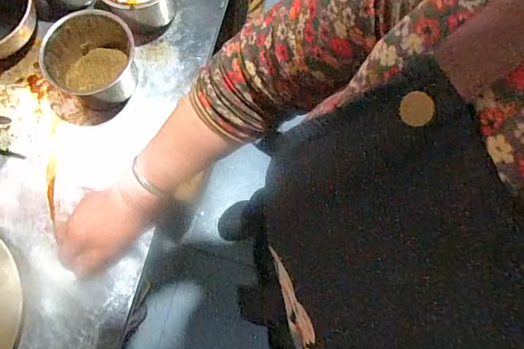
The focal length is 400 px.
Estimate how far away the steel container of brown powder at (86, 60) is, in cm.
54.3
